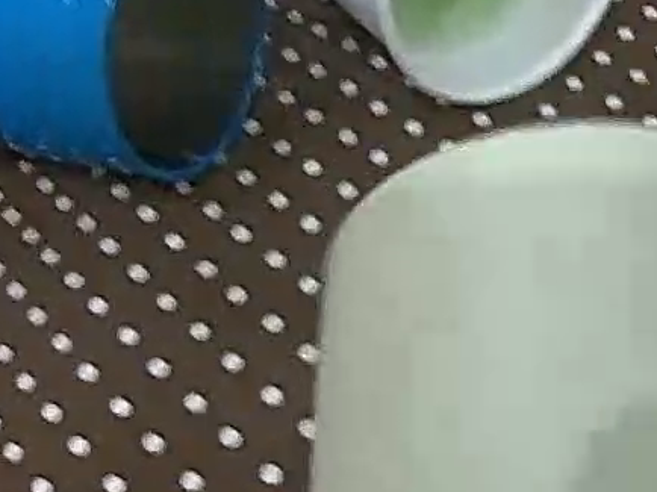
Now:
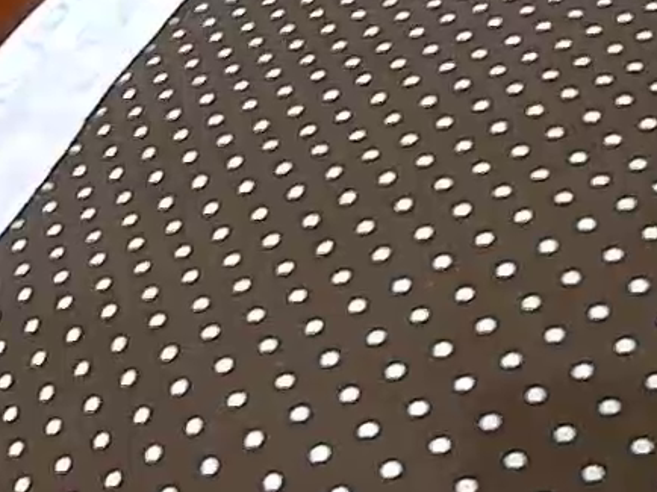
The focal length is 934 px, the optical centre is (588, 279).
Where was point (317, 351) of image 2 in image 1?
out of view
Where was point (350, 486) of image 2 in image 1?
out of view
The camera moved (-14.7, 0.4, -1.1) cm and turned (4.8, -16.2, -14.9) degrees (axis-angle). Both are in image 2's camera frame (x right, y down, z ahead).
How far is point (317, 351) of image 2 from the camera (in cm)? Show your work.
In image 1: out of view, so can't triangulate
Estimated depth ≈ 21.0 cm
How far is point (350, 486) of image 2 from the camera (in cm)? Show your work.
In image 1: out of view, so can't triangulate
Estimated depth ≈ 18.6 cm
